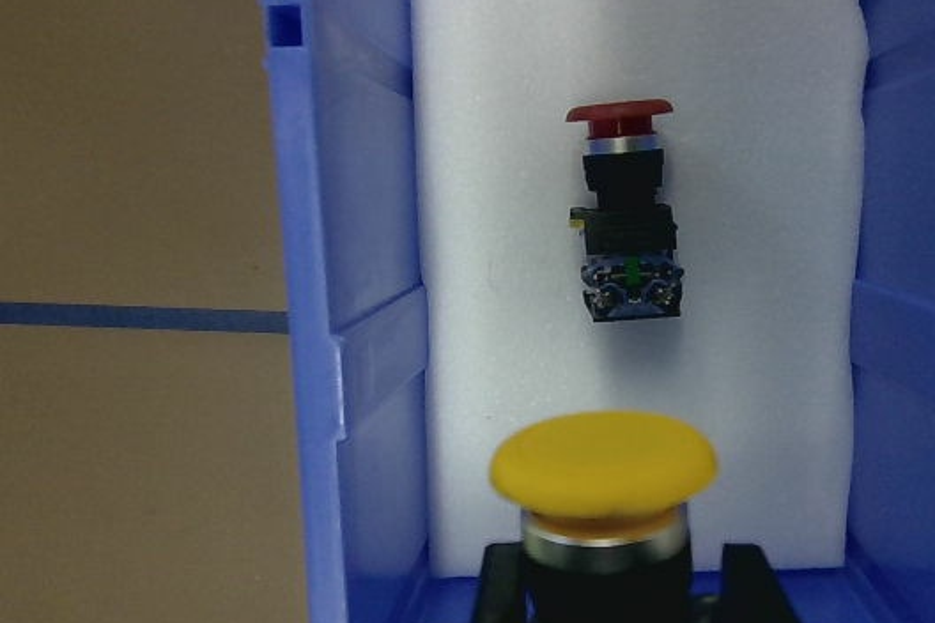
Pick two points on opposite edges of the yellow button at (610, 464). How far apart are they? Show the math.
Physical span: about 3.9 cm
Opposite edges: (493, 464), (716, 464)
Span in pixels = 716 - 493 = 223 px
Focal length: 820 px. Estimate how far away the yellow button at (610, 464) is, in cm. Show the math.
Distance = focal length * physical span / span in pixels = 820 * 3.9 / 223 = 14.3 cm
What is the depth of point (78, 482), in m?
0.370
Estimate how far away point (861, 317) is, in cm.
31.5
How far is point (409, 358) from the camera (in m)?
0.301
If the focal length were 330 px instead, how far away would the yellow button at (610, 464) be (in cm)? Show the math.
Distance = focal length * physical span / span in pixels = 330 * 3.9 / 223 = 5.8 cm
